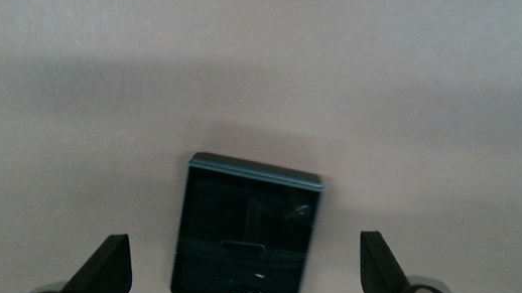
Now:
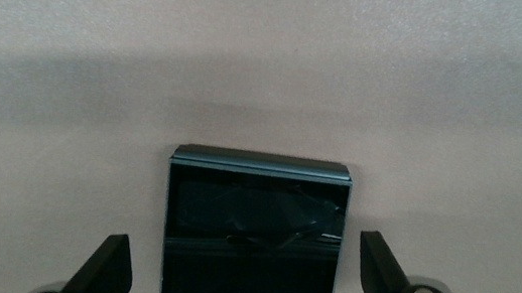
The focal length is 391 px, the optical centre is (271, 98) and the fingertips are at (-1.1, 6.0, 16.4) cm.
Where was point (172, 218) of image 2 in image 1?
[187, 208]
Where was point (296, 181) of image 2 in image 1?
[282, 186]
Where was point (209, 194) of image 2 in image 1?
[216, 191]
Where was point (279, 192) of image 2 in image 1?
[268, 193]
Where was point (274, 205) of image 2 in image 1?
[264, 203]
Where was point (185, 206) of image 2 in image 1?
[198, 199]
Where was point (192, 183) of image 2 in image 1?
[205, 182]
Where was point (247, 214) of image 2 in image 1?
[243, 208]
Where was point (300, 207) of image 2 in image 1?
[282, 206]
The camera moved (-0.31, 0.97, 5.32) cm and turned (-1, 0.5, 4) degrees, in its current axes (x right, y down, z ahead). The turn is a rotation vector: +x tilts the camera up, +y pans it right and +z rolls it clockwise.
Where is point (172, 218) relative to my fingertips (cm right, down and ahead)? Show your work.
In image 1: (187, 208)
Lens distortion: small
Without the rotation = (187, 208) rotated by (1, -0.5, -4) degrees = (191, 207)
Disparity in x = 191 - 172 = 19 px
Pixels from centre = 191 - 271 = -80 px
Depth = (focal length · move right - pixels from centre · move ahead) / disparity = (391 · (-0.31) - (-80) · 5.32) / 19 = (-121.21 - (-425.6)) / 19 = 304.39 / 19 = 16.0 cm
Right of the camera = (x - centre x) · depth / focal length = (172 - 271) · 16.0 / 391 = -4.1 cm
Down from the camera = (y - centre y) · depth / focal length = (218 - 98) · 16.0 / 391 = 4.9 cm
From the fingertips = (right, down, depth) - fingertips = (-4.1, 4.9, 16.0) - (-1.1, 6.0, 16.4) = (-3.0, -1.1, -0.4) cm
If I closed now, would that point be between the fingertips? maybe
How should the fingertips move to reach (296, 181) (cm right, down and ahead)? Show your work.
In image 1: (282, 186)
Lens distortion: small
Without the rotation = (282, 186) rotated by (1, -0.5, -4) degrees = (284, 178)
Disparity in x = 284 - 296 = -12 px
Pixels from centre = 284 - 271 = 13 px
Depth = (focal length · move right - pixels from centre · move ahead) / disparity = (391 · (-0.31) - 13 · 5.32) / (-12) = (-121.21 - 69.16) / (-12) = -190.37 / (-12) = 15.9 cm
Right of the camera = (x - centre x) · depth / focal length = (296 - 271) · 15.9 / 391 = 1.0 cm
Down from the camera = (y - centre y) · depth / focal length = (181 - 98) · 15.9 / 391 = 3.4 cm
From the fingertips = (right, down, depth) - fingertips = (1.0, 3.4, 15.9) - (-1.1, 6.0, 16.4) = (2.1, -2.6, -0.5) cm
If I closed now, would that point be between the fingertips? no
